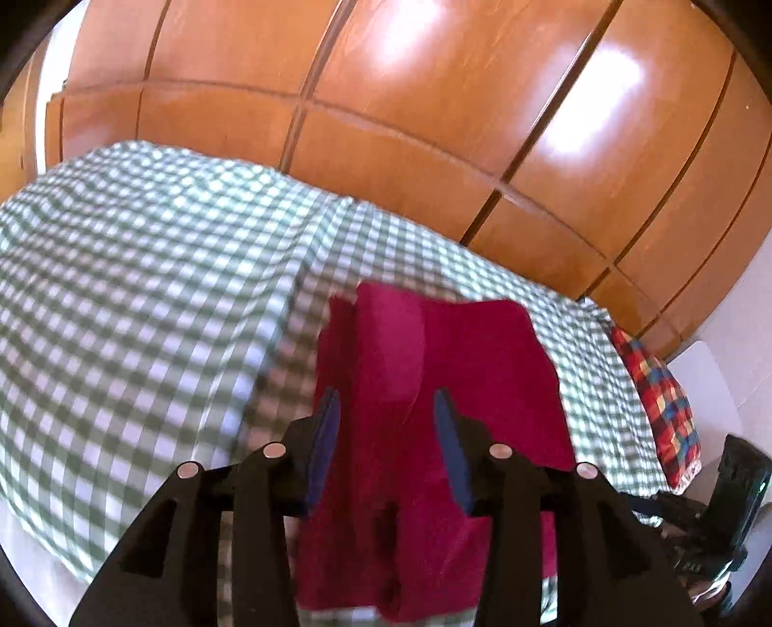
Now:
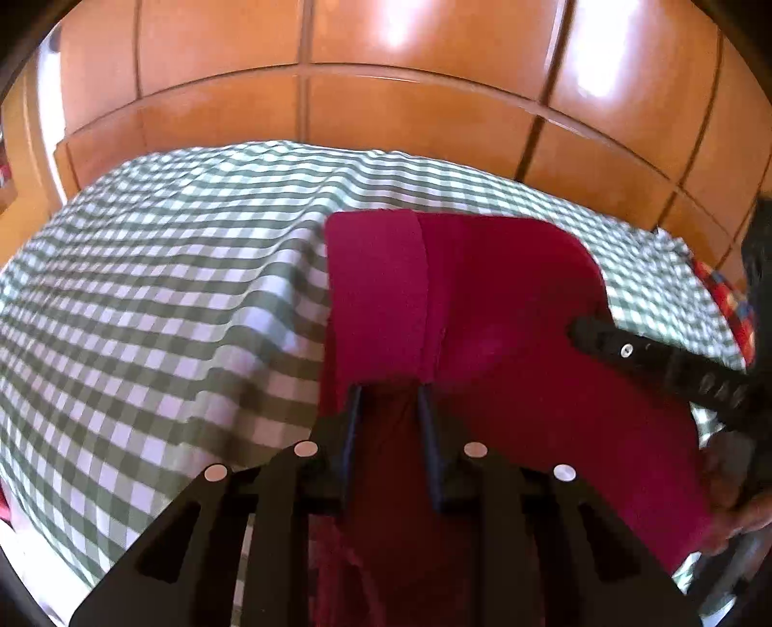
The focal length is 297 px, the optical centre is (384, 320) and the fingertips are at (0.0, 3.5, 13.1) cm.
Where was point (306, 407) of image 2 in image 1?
[284, 423]
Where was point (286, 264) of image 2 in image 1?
[275, 312]
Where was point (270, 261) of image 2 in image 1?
[259, 304]
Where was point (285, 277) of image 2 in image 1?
[275, 323]
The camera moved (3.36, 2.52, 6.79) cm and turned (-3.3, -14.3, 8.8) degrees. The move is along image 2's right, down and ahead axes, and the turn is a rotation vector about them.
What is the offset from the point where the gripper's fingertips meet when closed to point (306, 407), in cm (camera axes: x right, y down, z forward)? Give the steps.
In image 1: (284, 423)
Lens distortion: small
Corrected for the turn = (284, 423) rotated by (3.3, 14.3, -8.8) degrees = (377, 408)
Shift in x = 377 - 306 = 71 px
Pixels from centre = 377 - 384 = -7 px
Depth = (focal length × move right - pixels from centre × move ahead) / shift = (297 × 3.36 - (-7) × 6.79) / 71 = (997.92 - (-47.53)) / 71 = 1045.45 / 71 = 14.7 cm
Right of the camera ≈ -4.1 cm
Down from the camera ≈ 4.6 cm
From the fingertips = (right, down, depth) - fingertips = (-4.1, 4.6, 14.7) - (0.0, 3.5, 13.1) = (-4.1, 1.1, 1.6) cm
Would the fingertips close on that exact spot? maybe
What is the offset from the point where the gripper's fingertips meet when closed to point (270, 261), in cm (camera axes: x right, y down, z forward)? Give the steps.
In image 1: (259, 304)
Lens distortion: small
Corrected for the turn = (259, 304) rotated by (3.3, 14.3, -8.8) degrees = (337, 301)
Shift in x = 337 - 270 = 67 px
Pixels from centre = 337 - 384 = -47 px
Depth = (focal length × move right - pixels from centre × move ahead) / shift = (297 × 3.36 - (-47) × 6.79) / 67 = (997.92 - (-319.13)) / 67 = 1317.05 / 67 = 19.7 cm
Right of the camera ≈ -8.1 cm
Down from the camera ≈ -4.2 cm
From the fingertips = (right, down, depth) - fingertips = (-8.1, -4.2, 19.7) - (0.0, 3.5, 13.1) = (-8.1, -7.7, 6.6) cm
Would the fingertips close on that exact spot? no
